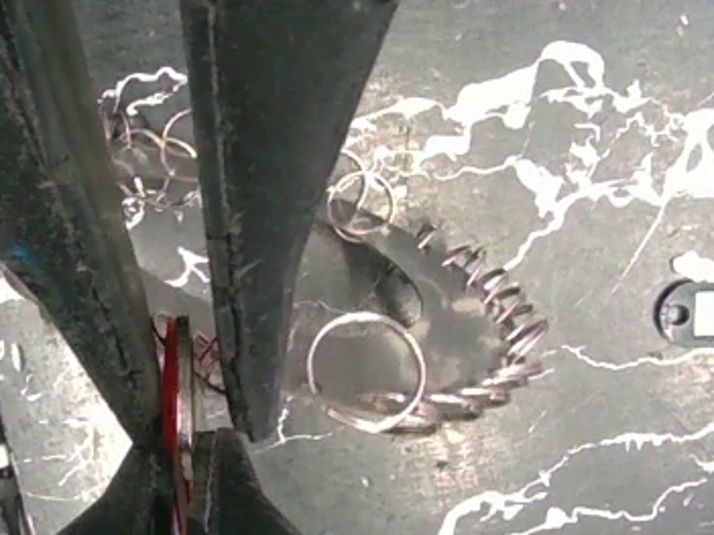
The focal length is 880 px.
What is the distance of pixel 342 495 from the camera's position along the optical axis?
0.30 metres

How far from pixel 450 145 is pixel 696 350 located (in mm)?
107

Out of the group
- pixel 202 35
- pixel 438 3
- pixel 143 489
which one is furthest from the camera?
pixel 438 3

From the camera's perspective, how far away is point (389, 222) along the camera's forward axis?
292 millimetres

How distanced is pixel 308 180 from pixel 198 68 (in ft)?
0.06

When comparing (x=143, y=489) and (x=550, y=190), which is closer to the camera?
(x=143, y=489)

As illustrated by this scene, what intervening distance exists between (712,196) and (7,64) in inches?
10.81

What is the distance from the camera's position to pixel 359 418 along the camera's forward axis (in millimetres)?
295

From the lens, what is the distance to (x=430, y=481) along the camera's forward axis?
11.81 inches

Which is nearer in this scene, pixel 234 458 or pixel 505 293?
pixel 234 458

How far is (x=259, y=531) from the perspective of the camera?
0.09 meters

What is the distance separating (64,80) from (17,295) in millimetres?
213

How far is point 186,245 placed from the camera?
284mm

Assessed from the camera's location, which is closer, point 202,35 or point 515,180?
point 202,35

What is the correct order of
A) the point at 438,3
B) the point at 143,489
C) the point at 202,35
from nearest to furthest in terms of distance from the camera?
the point at 202,35, the point at 143,489, the point at 438,3

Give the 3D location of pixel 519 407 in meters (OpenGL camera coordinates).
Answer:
(0.053, -0.047, -0.302)

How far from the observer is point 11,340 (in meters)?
0.28

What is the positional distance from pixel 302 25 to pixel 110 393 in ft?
0.19

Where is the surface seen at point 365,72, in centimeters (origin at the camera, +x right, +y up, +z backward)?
(0.0, 1.7, -8.1)

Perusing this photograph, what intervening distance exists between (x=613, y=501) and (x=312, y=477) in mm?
103

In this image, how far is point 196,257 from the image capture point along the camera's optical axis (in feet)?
0.93

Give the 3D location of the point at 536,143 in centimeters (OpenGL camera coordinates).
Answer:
(5.6, 3.9, -29.6)

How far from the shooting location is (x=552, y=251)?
299 mm
